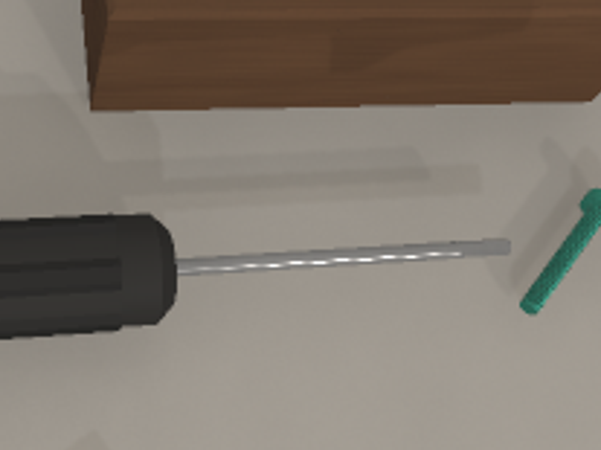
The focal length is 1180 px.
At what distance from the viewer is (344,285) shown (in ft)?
0.74

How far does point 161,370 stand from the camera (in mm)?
209

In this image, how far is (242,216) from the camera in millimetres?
224

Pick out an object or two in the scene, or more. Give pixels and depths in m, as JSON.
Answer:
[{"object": "bolt", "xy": [553, 274], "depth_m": 0.230}, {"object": "screwdriver", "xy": [30, 277], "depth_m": 0.188}]

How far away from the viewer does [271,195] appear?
0.23 m

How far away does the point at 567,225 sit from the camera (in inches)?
9.52

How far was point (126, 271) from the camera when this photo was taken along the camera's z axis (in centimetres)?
19.3

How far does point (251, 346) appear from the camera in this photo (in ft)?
0.70

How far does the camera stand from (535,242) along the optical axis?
0.782ft
